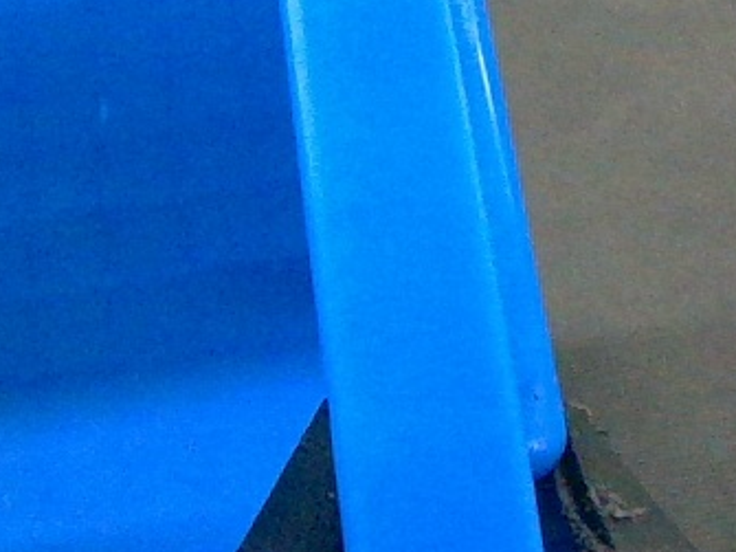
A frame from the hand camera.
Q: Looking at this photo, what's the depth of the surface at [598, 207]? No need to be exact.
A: 47 centimetres
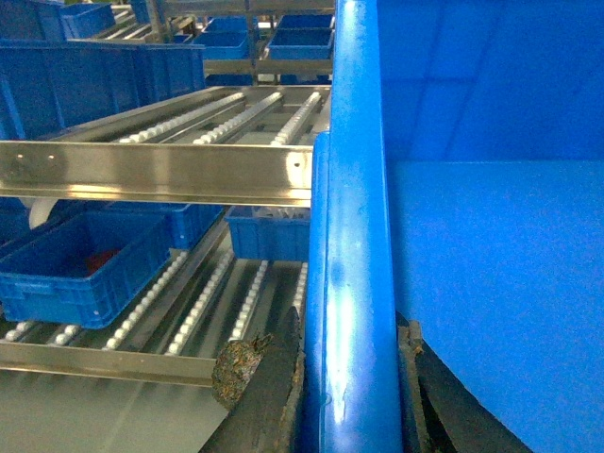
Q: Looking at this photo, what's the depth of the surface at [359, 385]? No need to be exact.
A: 8 centimetres
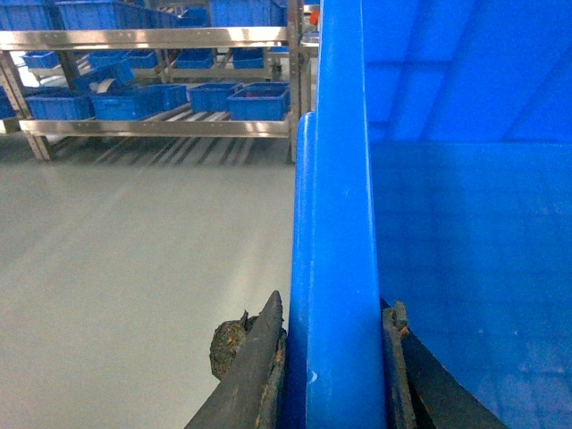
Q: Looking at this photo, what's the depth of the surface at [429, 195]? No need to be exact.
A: 27 centimetres
